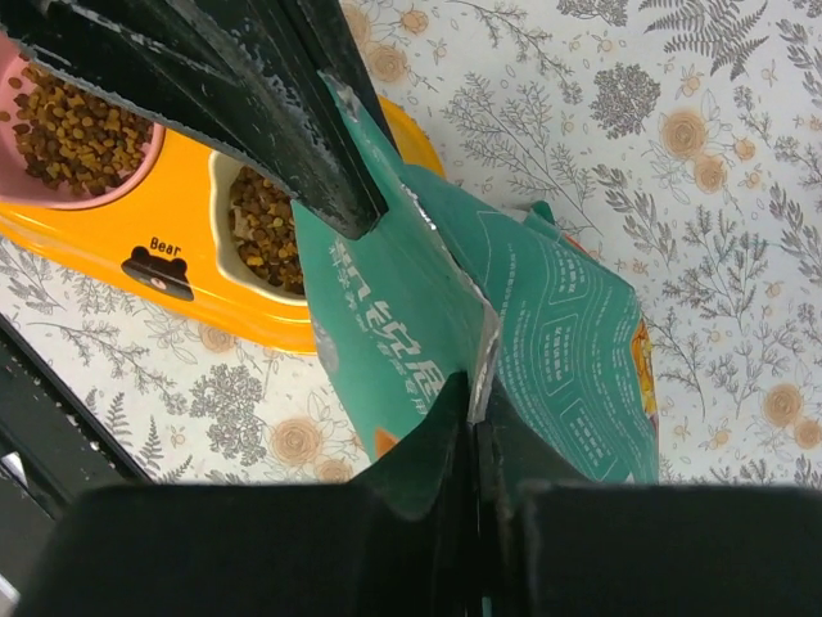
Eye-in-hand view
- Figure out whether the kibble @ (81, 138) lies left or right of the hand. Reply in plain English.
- For alignment with the kibble @ (81, 138), the direction of travel is left.
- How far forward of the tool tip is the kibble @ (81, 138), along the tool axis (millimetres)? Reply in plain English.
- In the gripper's forward direction, the gap from the tips to the kibble @ (81, 138) measures 252 millimetres.
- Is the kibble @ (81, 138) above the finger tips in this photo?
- Yes.
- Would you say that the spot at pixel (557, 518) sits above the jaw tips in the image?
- No.
